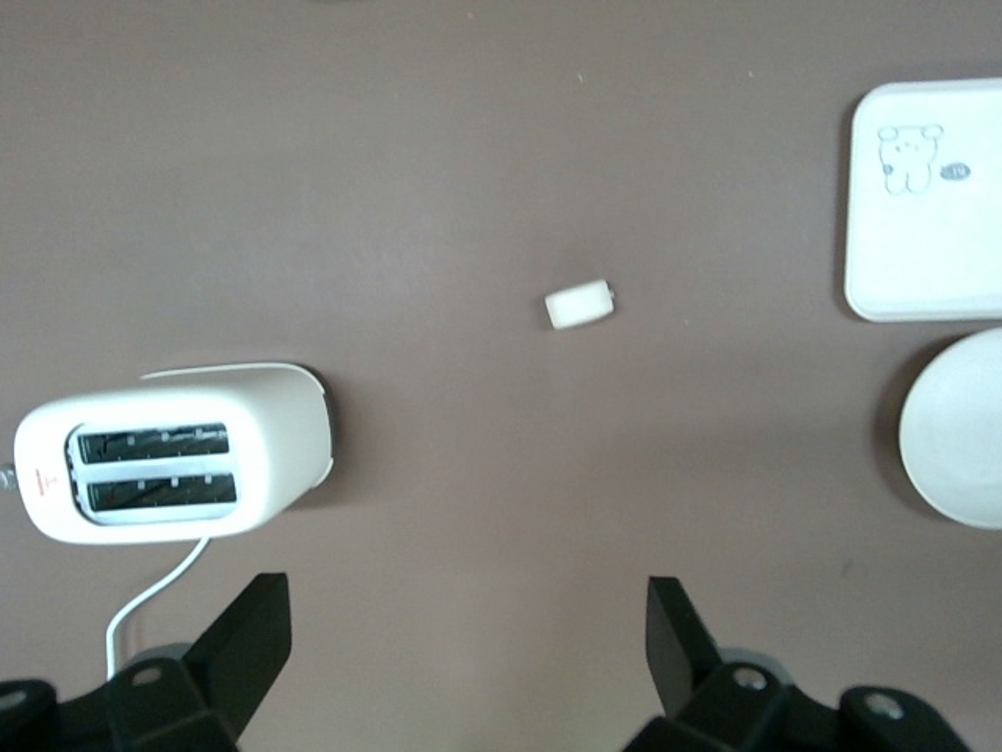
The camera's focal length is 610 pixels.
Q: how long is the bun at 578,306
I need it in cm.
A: 6.6 cm
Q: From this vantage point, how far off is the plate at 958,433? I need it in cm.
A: 61.3 cm
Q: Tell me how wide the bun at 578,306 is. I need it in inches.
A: 1.5 in
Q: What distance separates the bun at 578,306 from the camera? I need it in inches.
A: 22.8 in
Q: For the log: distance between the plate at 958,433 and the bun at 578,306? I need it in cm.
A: 41.3 cm
